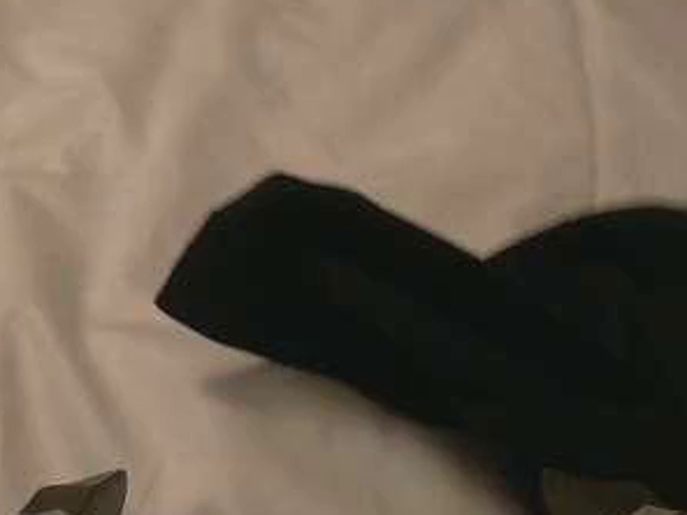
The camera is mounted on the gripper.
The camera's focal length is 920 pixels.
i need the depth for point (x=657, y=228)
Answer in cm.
Close to 35.5 cm.
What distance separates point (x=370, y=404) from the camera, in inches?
Maybe 11.1 in.
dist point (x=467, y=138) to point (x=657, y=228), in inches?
~3.7 in
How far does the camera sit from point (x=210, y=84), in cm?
Somewhere near 42.9 cm.
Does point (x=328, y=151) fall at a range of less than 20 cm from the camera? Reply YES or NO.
NO
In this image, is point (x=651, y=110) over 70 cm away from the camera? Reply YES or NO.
NO
